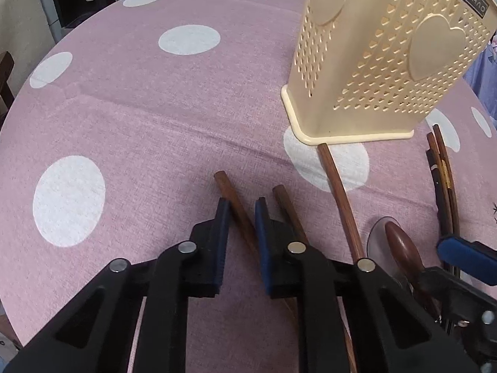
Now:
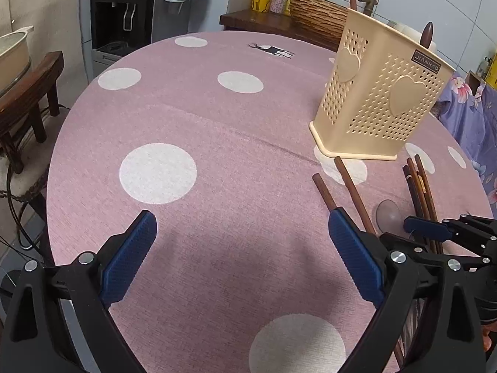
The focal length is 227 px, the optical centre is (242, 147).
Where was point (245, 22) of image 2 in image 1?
out of view
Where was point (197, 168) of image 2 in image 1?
[106, 191]
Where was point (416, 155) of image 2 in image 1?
[435, 125]
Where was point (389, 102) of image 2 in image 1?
[407, 60]
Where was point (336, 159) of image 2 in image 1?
[320, 148]
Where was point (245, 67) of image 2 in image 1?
[201, 17]
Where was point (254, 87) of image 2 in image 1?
[206, 42]
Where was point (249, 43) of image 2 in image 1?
out of view
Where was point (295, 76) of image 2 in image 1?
[270, 19]
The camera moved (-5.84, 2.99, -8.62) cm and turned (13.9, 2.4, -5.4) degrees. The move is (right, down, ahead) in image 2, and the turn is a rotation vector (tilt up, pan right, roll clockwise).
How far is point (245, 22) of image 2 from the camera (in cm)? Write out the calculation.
Same point in image 1: out of view, so can't triangulate
Estimated depth ≈ 70.7 cm
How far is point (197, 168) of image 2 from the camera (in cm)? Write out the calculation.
Same point in image 1: (106, 191)
Lens distortion: too large to triangulate
Estimated depth ≈ 20.0 cm
